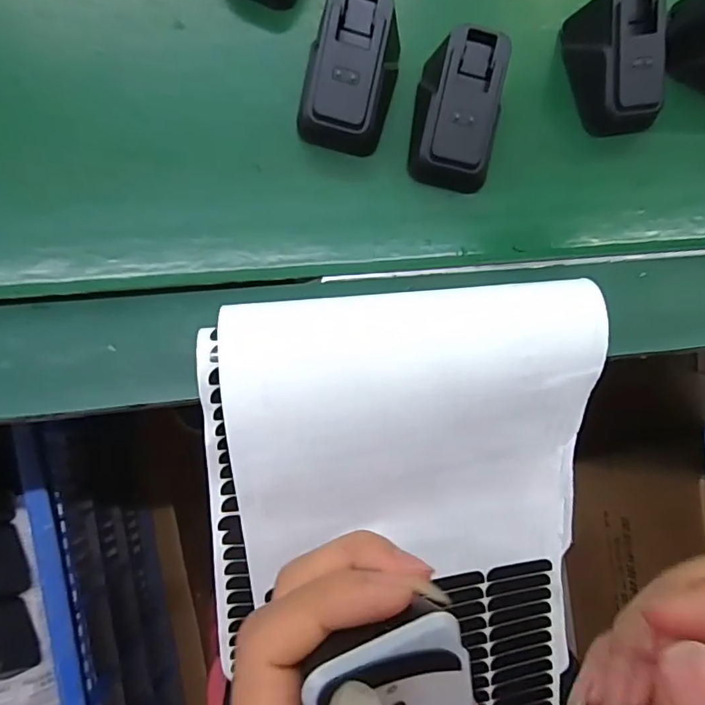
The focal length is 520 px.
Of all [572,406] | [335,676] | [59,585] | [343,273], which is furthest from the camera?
[59,585]

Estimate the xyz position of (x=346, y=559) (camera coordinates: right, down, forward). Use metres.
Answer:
(-0.002, 0.067, 0.166)

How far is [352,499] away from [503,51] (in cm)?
22.4

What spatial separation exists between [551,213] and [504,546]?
0.183 metres

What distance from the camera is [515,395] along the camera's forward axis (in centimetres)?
23.0

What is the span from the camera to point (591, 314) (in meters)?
0.224

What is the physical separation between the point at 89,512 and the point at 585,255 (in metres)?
0.522

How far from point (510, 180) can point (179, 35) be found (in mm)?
186

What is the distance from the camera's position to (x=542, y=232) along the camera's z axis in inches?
11.18

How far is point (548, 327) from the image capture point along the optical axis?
8.87 inches

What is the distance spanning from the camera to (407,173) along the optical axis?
28.0 centimetres

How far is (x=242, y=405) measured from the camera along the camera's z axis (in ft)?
0.719

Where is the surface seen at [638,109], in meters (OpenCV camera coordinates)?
(0.153, -0.129, 0.275)

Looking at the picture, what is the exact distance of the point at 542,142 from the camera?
0.290m

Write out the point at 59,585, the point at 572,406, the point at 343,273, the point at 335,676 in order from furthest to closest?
1. the point at 59,585
2. the point at 343,273
3. the point at 572,406
4. the point at 335,676

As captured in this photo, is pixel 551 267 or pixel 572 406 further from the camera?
pixel 551 267

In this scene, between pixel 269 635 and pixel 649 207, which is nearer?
pixel 269 635

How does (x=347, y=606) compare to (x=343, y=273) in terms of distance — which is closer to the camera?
(x=347, y=606)

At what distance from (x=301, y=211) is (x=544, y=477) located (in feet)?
0.605

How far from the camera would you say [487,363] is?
22.9cm

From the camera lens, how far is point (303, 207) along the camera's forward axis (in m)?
0.274

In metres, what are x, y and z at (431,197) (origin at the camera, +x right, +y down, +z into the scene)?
(0.042, -0.081, 0.278)

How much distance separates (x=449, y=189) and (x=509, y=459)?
0.144 m
